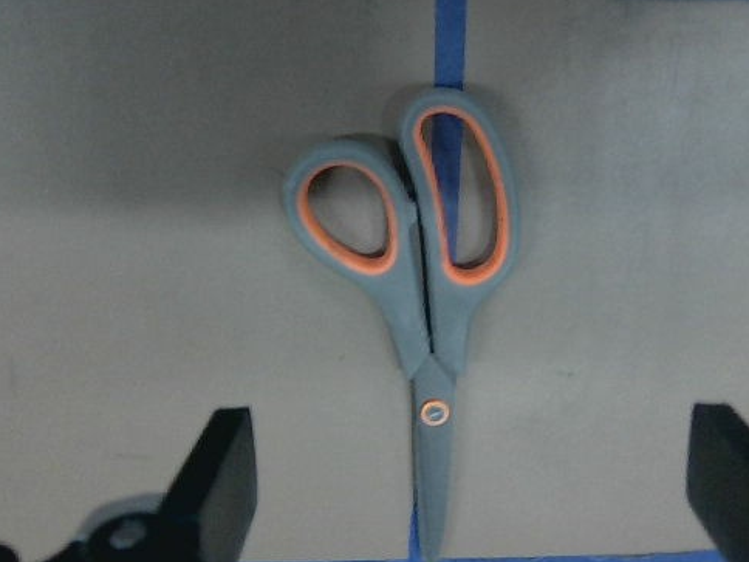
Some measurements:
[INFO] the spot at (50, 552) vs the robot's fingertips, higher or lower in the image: Lower.
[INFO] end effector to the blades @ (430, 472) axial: 12.8 cm.
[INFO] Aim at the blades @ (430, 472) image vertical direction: Down.
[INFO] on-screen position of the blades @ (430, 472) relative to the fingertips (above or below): Below.
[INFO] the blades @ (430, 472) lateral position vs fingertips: 1.0 cm to the left.
